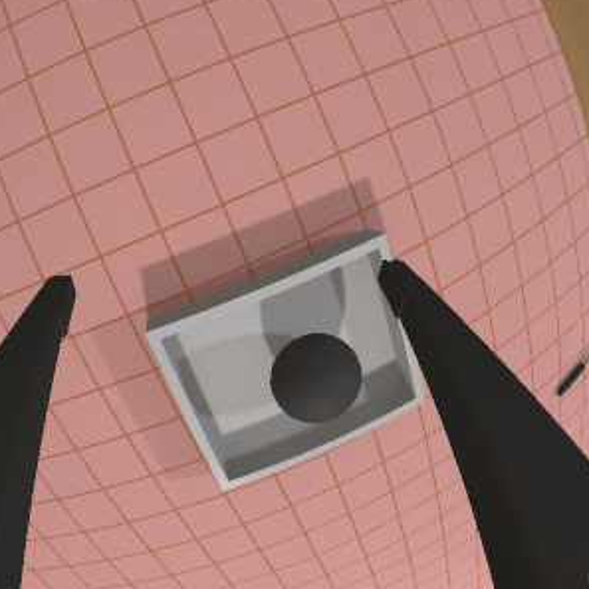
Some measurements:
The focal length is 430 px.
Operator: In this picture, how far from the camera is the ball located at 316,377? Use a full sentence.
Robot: The distance between the camera and the ball located at 316,377 comes out to 0.238 meters.
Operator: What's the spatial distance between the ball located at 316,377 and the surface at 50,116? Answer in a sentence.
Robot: The actual distance between the ball located at 316,377 and the surface at 50,116 is close to 0.221 meters.
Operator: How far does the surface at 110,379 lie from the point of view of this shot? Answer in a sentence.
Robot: The distance from the camera to the surface at 110,379 is 0.263 meters.
